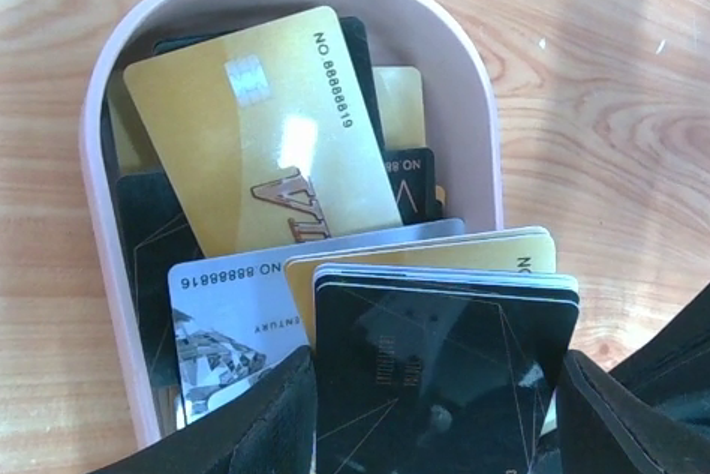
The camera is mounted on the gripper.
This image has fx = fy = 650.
Q: After rotating the frame by 180°, which direction from the gold card at [249, 99], left or right, would you look to find the dark card at [408, 164]?
A: left
Q: A tray lid slides in from the camera's right side. Which is hidden last: the dark card at [408, 164] or the gold card at [249, 99]?
A: the gold card
Q: Scanning this photo from bottom to top, which do you reach first, the gold card at [249, 99] or the black VIP card at [439, 354]?
A: the black VIP card
